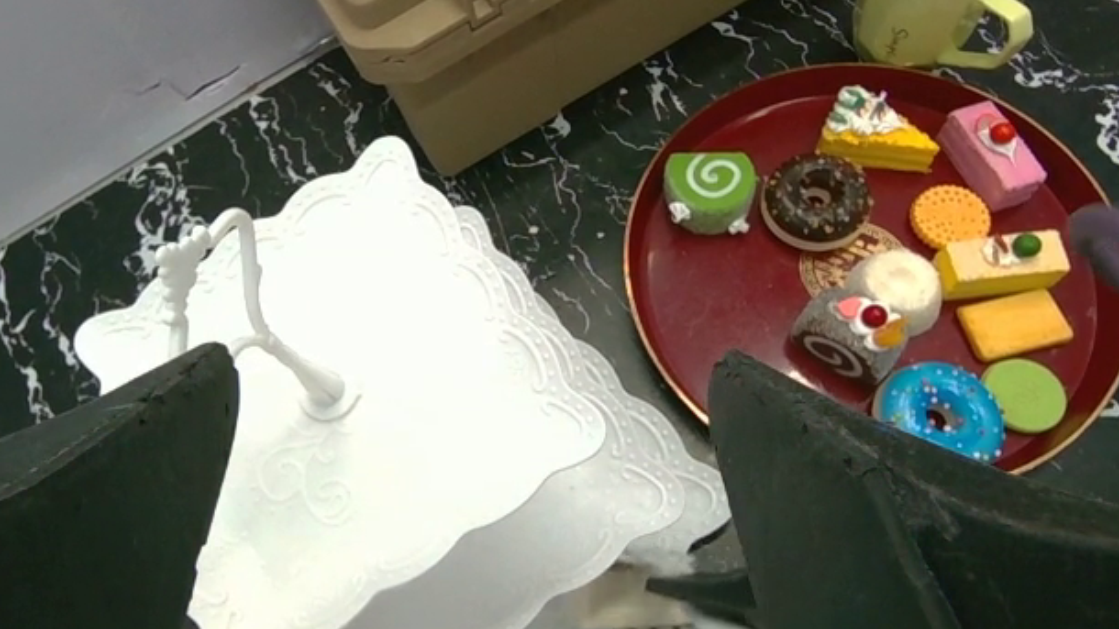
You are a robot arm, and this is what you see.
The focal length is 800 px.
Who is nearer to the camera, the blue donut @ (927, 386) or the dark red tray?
the blue donut
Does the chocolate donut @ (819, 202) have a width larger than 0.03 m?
yes
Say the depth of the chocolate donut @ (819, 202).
0.524 m
